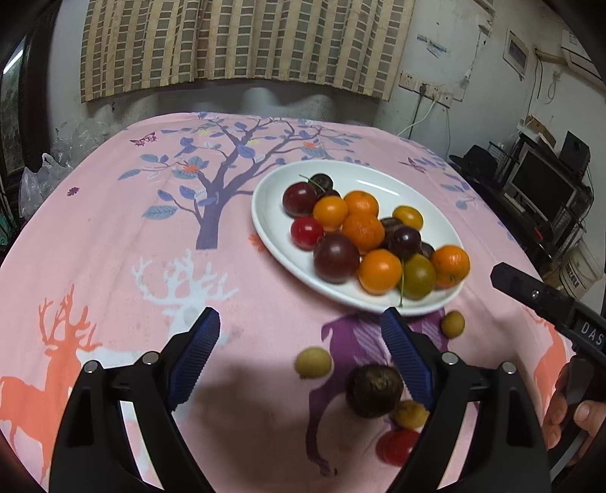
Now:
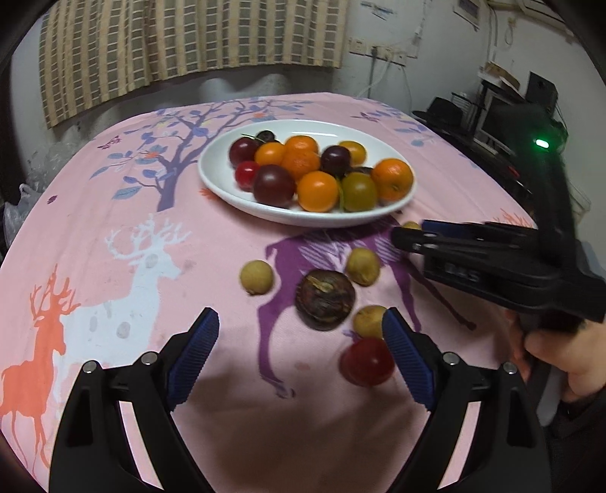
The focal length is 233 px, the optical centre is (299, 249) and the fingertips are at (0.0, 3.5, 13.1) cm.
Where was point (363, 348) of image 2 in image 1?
[404, 441]
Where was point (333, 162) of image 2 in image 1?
[403, 246]
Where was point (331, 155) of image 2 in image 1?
[404, 237]
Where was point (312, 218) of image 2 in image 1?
[372, 303]
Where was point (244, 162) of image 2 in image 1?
[303, 215]
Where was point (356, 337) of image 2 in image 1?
[394, 425]
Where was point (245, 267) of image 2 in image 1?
[303, 353]
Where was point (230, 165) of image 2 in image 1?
[283, 210]
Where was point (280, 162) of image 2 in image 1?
[342, 223]
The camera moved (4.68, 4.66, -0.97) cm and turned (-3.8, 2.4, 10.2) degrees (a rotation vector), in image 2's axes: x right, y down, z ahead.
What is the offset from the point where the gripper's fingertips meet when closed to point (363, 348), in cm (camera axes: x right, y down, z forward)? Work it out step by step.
In image 1: (404, 441)
Lens distortion: too large to triangulate
Depth by eye ≈ 11.9 cm
Right of the camera ≈ 3.6 cm
Down from the camera ≈ 5.5 cm
From the fingertips = (right, down, depth) − fingertips = (3.6, 5.5, 11.9) − (0.0, 3.5, 13.1) = (3.6, 2.0, -1.2) cm
Would the fingertips close on that exact spot? maybe
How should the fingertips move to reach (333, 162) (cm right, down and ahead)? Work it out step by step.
In image 1: (403, 246)
Lens distortion: too large to triangulate
Depth by eye ≈ 19.4 cm
Right of the camera ≈ 3.0 cm
Down from the camera ≈ -7.6 cm
From the fingertips = (right, down, depth) − fingertips = (3.0, -7.6, 19.4) − (0.0, 3.5, 13.1) = (3.0, -11.1, 6.3) cm
Would the fingertips close on that exact spot? no
